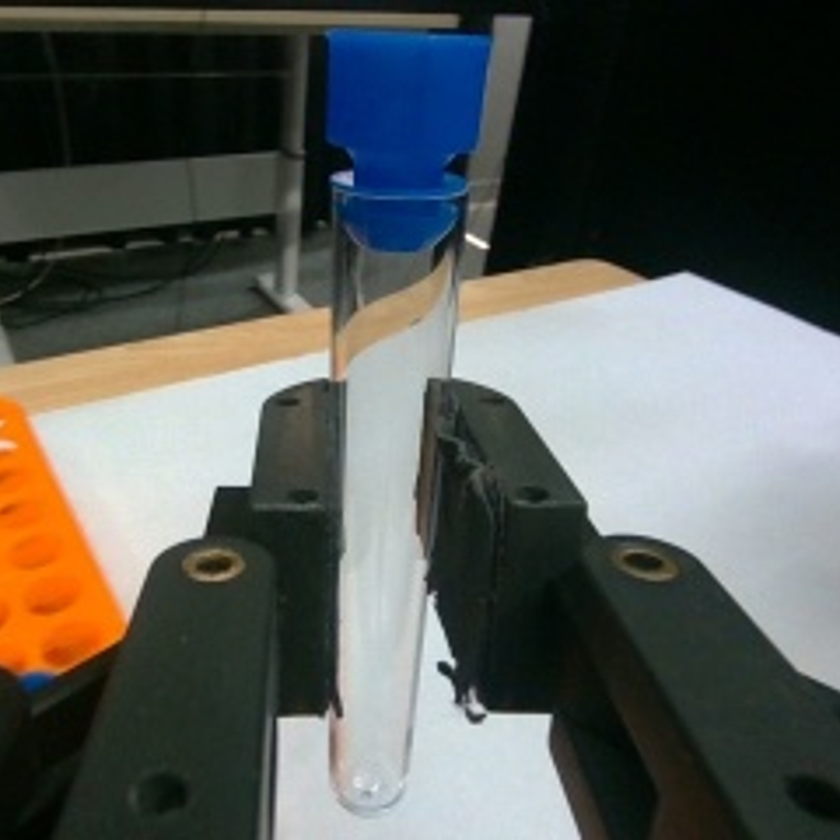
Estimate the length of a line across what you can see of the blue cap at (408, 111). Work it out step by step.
Real size ≈ 1.3 cm
Endpoints: (328, 109), (482, 114)
Apparent size = √((482 − 328)² + (114 − 109)²) = 154 px
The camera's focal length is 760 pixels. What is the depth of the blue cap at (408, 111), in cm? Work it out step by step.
Distance = focal length × real size ÷ apparent size = 760 × 1.3 ÷ 154 = 6.4 cm
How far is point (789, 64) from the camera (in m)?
1.060
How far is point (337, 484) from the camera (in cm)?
8.3
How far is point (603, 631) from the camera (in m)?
0.065
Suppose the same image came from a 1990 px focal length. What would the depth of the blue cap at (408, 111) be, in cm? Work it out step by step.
Distance = focal length × real size ÷ apparent size = 1990 × 1.3 ÷ 154 = 16.8 cm
